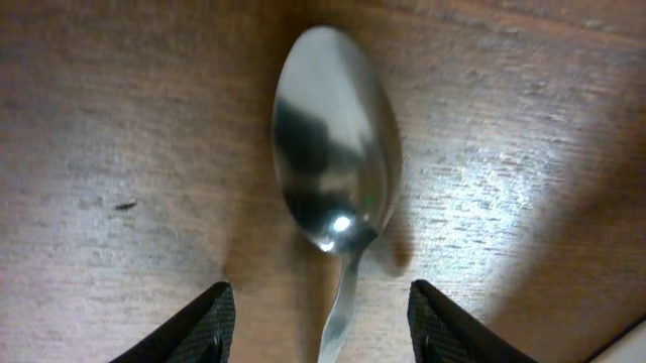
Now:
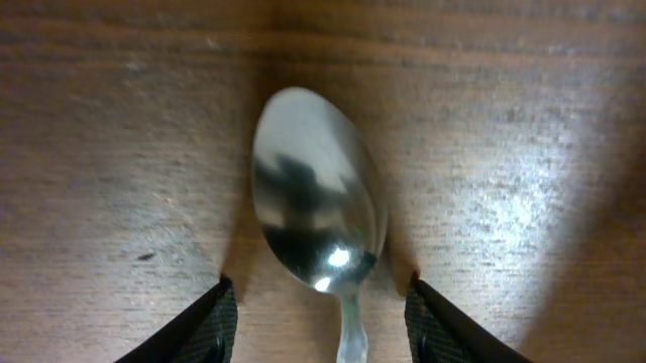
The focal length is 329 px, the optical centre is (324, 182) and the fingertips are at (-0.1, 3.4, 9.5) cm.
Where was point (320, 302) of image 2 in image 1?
[309, 269]
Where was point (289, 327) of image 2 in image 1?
[272, 294]
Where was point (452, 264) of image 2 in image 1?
[446, 239]
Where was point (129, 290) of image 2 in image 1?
[100, 244]
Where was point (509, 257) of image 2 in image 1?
[500, 236]
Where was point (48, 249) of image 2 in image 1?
[6, 188]
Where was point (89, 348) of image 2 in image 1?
[44, 306]
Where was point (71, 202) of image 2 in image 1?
[42, 133]
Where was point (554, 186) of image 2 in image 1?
[557, 168]
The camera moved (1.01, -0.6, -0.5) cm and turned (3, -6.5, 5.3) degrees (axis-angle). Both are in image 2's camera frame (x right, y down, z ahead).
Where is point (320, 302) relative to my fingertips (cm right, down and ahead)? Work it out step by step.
In image 1: (309, 269)
Lens distortion: small
With the camera's turn undone = (309, 269) rotated by (-3, 6.5, -5.3) degrees = (355, 287)
Shift in x = 355 - 320 = 35 px
Pixels from centre = 355 - 324 = 31 px
Depth = (focal length * move right - pixels from centre * move ahead) / shift = (329 * 1.01 - 31 * (-0.5)) / 35 = (332.29 - (-15.5)) / 35 = 347.79 / 35 = 9.9 cm
Right of the camera = (x - centre x) * depth / focal length = (320 - 324) * 9.9 / 329 = -0.1 cm
Down from the camera = (y - centre y) * depth / focal length = (302 - 182) * 9.9 / 329 = 3.6 cm
Offset = (right, down, depth) - fingertips = (-0.1, 3.6, 9.9) - (-0.1, 3.4, 9.5) = (0.0, 0.2, 0.4) cm
Is that point where the fingertips would close? yes
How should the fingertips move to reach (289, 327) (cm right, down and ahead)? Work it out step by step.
In image 1: (272, 294)
Lens distortion: small
With the camera's turn undone = (272, 294) rotated by (-3, 6.5, -5.3) degrees = (320, 315)
Shift in x = 320 - 289 = 31 px
Pixels from centre = 320 - 324 = -4 px
Depth = (focal length * move right - pixels from centre * move ahead) / shift = (329 * 1.01 - (-4) * (-0.5)) / 31 = (332.29 - 2) / 31 = 330.29 / 31 = 10.7 cm
Right of the camera = (x - centre x) * depth / focal length = (289 - 324) * 10.7 / 329 = -1.1 cm
Down from the camera = (y - centre y) * depth / focal length = (327 - 182) * 10.7 / 329 = 4.7 cm
Offset = (right, down, depth) - fingertips = (-1.1, 4.7, 10.7) - (-0.1, 3.4, 9.5) = (-1.0, 1.3, 1.2) cm
Is that point where the fingertips would close? maybe
